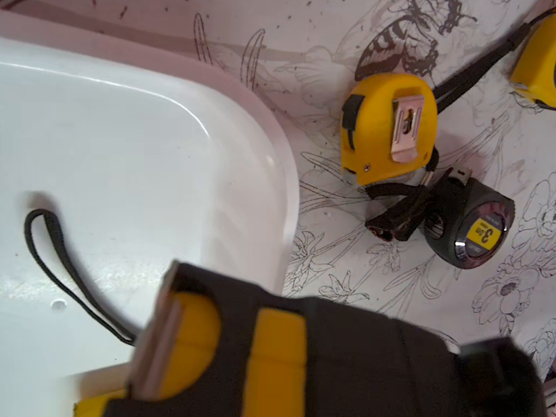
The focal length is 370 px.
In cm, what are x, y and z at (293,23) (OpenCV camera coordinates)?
(0.8, -8.5, 17.7)

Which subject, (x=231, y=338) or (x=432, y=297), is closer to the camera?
(x=231, y=338)

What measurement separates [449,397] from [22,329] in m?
0.19

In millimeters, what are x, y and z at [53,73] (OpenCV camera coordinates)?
(-88, -51, 151)

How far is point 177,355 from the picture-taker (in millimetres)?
65

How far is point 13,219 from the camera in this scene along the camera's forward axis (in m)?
0.17

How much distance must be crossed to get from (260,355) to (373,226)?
7.31 inches

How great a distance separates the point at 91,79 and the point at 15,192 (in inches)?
2.17

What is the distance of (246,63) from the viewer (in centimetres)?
17.7

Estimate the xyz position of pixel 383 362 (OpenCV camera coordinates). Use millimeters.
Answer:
(20, 28, 70)

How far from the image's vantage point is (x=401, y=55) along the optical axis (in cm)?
20.7

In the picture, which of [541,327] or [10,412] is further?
[541,327]

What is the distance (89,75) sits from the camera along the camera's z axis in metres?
0.16

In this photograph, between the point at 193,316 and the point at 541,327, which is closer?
the point at 193,316

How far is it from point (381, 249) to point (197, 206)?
0.452 ft

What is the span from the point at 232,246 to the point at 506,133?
219 millimetres

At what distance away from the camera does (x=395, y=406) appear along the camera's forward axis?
0.212 ft

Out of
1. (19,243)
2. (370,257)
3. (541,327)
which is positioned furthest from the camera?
(541,327)

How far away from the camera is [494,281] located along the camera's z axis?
1.117 feet

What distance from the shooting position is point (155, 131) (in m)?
0.17

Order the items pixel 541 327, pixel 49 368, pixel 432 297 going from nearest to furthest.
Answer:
pixel 49 368
pixel 432 297
pixel 541 327

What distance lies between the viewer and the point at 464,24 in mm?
214

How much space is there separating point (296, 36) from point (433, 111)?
0.288 feet
